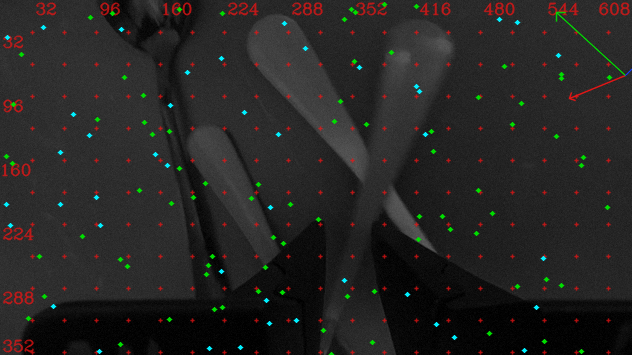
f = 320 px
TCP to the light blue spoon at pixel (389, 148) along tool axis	1.4 cm
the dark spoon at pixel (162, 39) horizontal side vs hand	left
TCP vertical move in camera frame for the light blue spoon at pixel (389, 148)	up
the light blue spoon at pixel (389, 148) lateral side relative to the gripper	right
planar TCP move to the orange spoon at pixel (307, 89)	left: 1.4 cm; up: 4.7 cm
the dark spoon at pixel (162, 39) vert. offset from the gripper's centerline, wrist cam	up: 6.5 cm
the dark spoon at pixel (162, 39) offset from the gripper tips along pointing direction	3.8 cm
